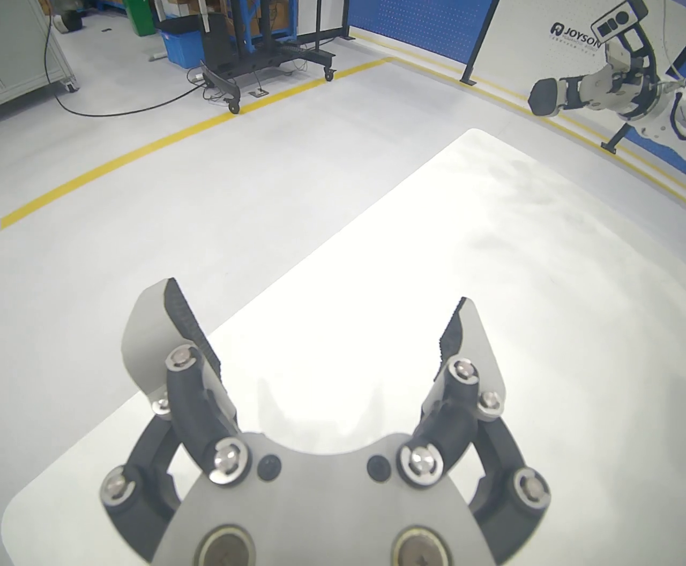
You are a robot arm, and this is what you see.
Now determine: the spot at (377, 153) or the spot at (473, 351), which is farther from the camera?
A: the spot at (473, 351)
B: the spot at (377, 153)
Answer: B: the spot at (377, 153)
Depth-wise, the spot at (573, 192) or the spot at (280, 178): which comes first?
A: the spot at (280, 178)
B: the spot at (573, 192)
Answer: B: the spot at (573, 192)
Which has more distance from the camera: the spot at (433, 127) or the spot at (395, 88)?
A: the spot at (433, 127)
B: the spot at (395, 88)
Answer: B: the spot at (395, 88)
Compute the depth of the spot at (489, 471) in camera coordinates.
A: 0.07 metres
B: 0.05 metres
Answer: A: 0.07 metres
